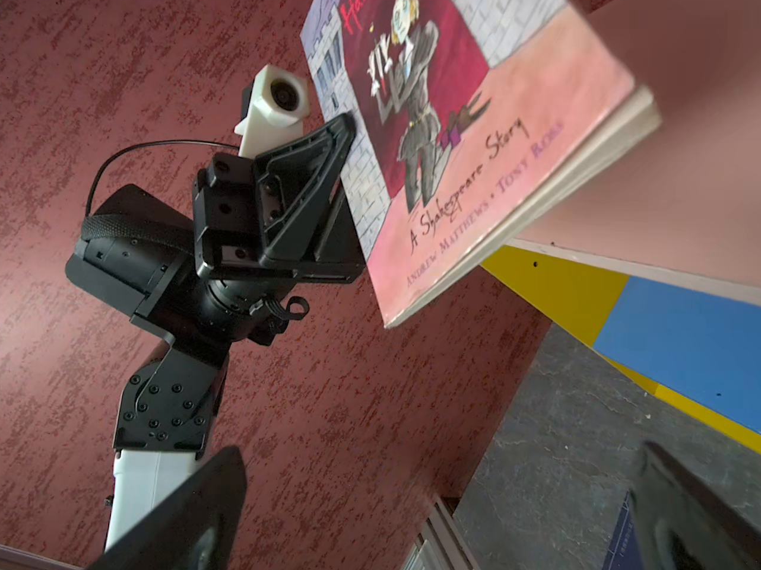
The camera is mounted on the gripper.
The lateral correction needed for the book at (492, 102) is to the right.
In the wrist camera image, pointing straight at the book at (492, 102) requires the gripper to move up.
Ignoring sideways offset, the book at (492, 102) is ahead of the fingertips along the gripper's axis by 78 millimetres.
